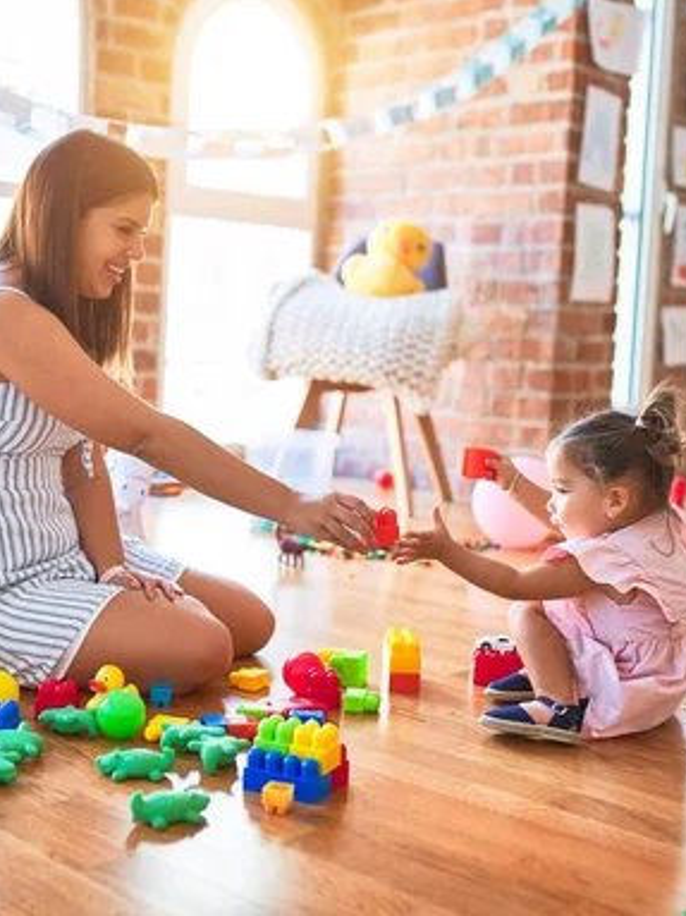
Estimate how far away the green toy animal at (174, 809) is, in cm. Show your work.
Endpoints: (129, 806), (210, 801)
True span ≈ 8.2 cm
Span in the image = √((210 - 129)² + (806 - 801)²) = 81 px
Focal length ≈ 1350 px
Depth = focal length · true span / span in the image = 1350 · 8.2 / 81 = 136.7 cm
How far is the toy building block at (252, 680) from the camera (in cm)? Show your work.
Endpoints: (228, 679), (271, 679)
True span ≈ 6.1 cm
Span in the image = 271 - 228 = 43 px
Depth = focal length · true span / span in the image = 1350 · 6.1 / 43 = 191.5 cm
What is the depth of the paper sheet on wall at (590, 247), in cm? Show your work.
Endpoints: (597, 204), (591, 303)
True span ≈ 30.1 cm
Span in the image = √((597 - 591)² + (303 - 204)²) = 99 px
Depth = focal length · true span / span in the image = 1350 · 30.1 / 99 = 410.5 cm
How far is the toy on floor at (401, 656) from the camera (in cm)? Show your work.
Endpoints: (402, 626), (402, 694)
True span ≈ 9.8 cm
Span in the image = 694 - 626 = 68 px
Depth = focal length · true span / span in the image = 1350 · 9.8 / 68 = 194.6 cm
